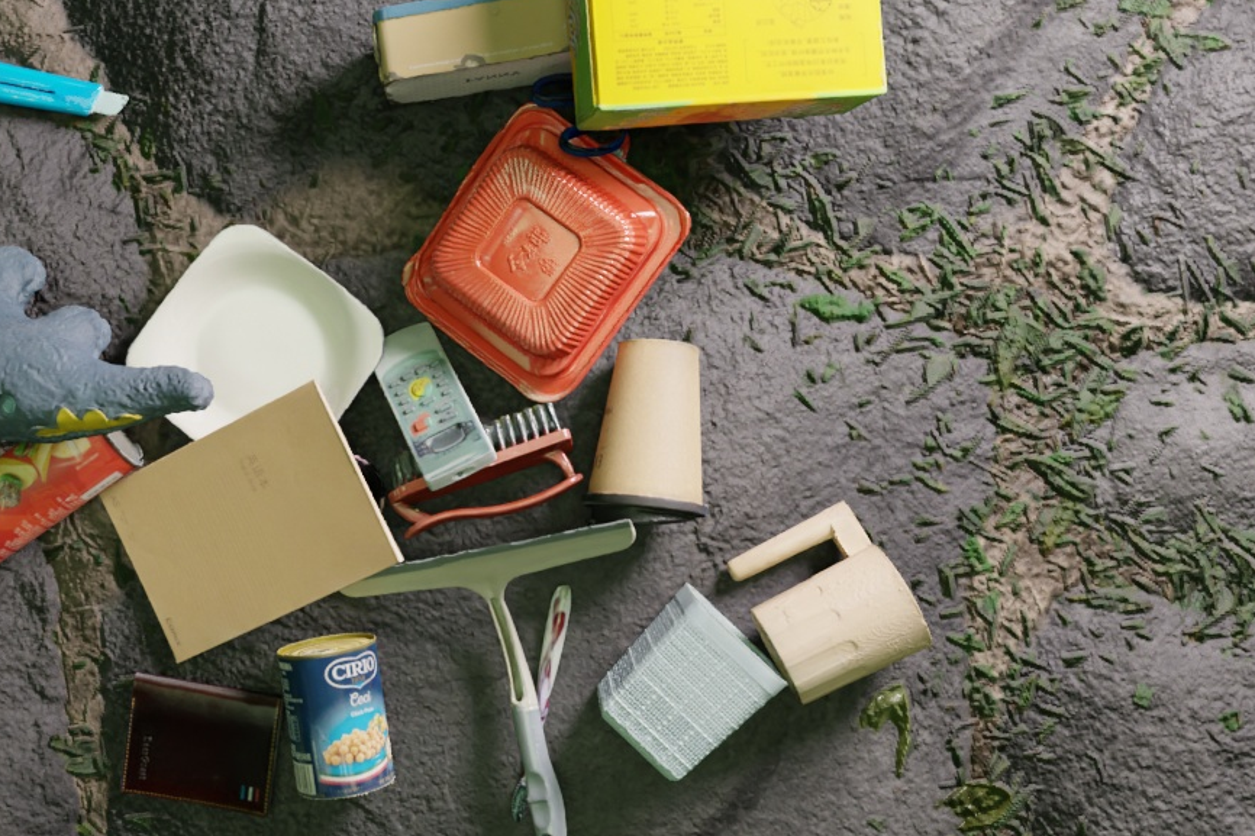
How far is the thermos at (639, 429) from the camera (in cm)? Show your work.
Edge pixels: (646, 338), (646, 522)
Physical span parallel to the image plane ≈ 13.7 cm
Apparent span = 522 - 338 = 184 px
Focal length ≈ 1330 px
Depth = focal length · physical span / apparent span = 1330 · 13.7 / 184 = 99.0 cm
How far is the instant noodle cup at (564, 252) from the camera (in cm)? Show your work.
Edge pixels: (614, 154), (469, 353)
Physical span parallel to the image plane ≈ 18.3 cm
Apparent span = √((614 - 469)² + (353 - 154)²) = 246 px
Depth = focal length · physical span / apparent span = 1330 · 18.3 / 246 = 98.9 cm
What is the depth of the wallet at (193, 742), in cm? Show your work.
Edge pixels: (127, 731), (275, 756)
Physical span parallel to the image plane ≈ 11.7 cm
Apparent span = √((275 - 127)² + (756 - 731)²) = 150 px
Depth = focal length · physical span / apparent span = 1330 · 11.7 / 150 = 103.7 cm
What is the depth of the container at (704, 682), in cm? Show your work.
Edge pixels: (627, 743), (740, 630)
Physical span parallel to the image plane ≈ 11.9 cm
Apparent span = √((740 - 627)² + (743 - 630)²) = 160 px
Depth = focal length · physical span / apparent span = 1330 · 11.9 / 160 = 98.9 cm
